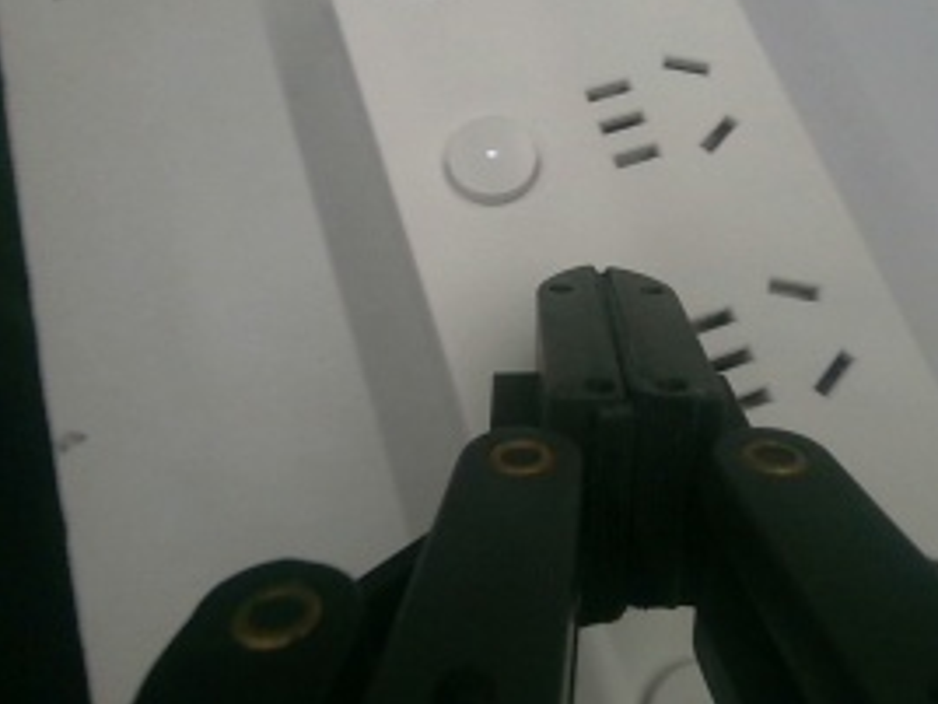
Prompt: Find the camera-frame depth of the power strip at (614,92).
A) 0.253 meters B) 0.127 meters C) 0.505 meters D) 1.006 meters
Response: B

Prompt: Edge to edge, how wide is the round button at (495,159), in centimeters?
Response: 1.5 centimeters

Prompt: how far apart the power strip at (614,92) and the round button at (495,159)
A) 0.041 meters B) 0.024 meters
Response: B

